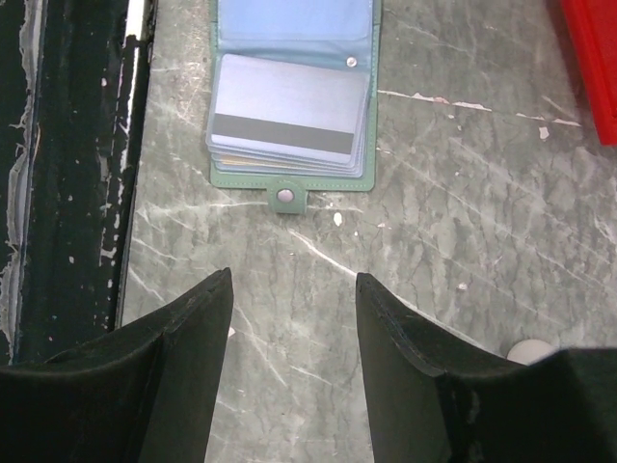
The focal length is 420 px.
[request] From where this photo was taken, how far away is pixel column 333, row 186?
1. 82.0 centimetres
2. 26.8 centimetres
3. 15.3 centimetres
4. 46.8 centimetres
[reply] 2
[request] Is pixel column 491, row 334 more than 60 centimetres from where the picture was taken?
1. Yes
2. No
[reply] 2
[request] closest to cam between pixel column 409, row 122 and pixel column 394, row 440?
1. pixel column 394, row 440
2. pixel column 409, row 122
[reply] 1
